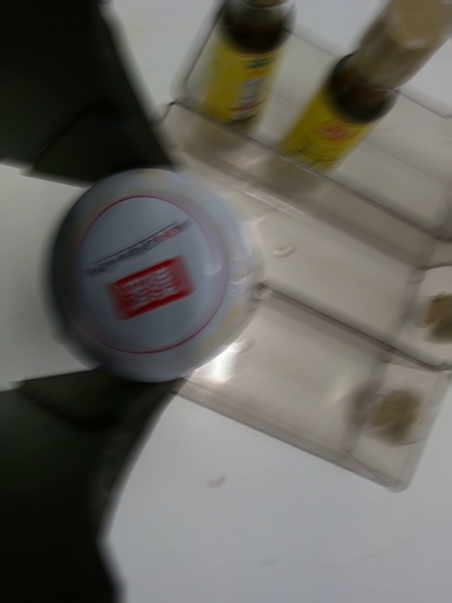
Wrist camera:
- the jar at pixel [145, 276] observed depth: 11.3 cm
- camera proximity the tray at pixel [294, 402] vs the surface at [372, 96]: the surface at [372, 96]
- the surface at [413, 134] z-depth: 28.1 cm
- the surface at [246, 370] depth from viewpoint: 28.5 cm
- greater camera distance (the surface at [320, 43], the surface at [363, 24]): the surface at [363, 24]
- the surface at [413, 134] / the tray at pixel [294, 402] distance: 22.1 cm
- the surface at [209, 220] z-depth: 11.4 cm
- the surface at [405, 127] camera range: 27.7 cm
